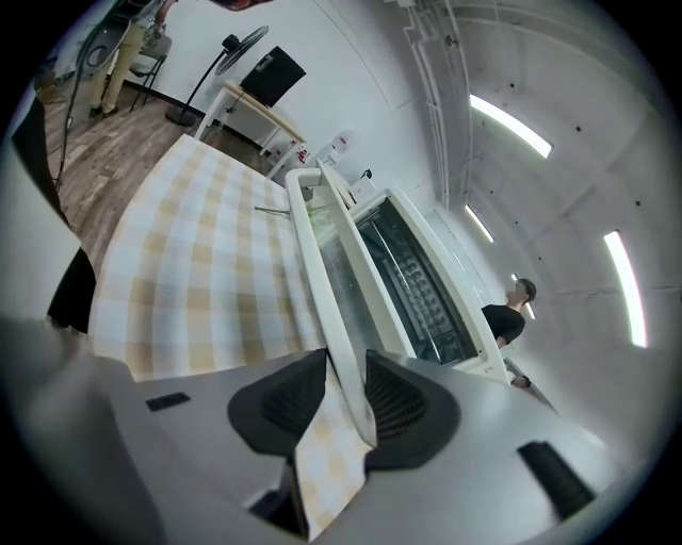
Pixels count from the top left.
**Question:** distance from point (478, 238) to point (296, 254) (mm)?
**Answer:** 5738mm

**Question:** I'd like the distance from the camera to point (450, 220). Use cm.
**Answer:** 462.3cm

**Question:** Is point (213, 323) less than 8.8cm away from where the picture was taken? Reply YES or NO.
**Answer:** NO

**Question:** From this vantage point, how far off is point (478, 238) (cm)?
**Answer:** 408.4cm

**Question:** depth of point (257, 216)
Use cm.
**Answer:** 33.5cm

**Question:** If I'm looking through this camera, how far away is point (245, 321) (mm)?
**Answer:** 207mm

